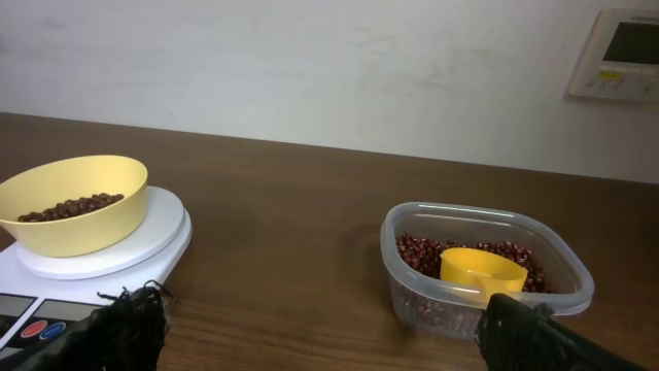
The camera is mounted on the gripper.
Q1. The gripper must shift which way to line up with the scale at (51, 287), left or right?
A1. Looks like left.

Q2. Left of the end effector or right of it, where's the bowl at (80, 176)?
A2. Left, that's it.

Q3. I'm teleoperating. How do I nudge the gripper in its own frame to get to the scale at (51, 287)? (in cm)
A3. You'd move 22.7 cm to the left, 11.8 cm down and 13.9 cm forward.

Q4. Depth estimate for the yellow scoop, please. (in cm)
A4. The camera is 25.8 cm from the yellow scoop.

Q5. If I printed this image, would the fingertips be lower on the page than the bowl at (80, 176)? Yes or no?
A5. Yes.

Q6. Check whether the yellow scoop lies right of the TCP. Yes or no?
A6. Yes.

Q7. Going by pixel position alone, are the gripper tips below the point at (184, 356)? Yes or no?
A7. No.

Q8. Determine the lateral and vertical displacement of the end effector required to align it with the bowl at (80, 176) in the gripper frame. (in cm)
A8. The sideways and vertical offset from the gripper's axis to the bowl at (80, 176) is 25.6 cm to the left and 6.3 cm down.

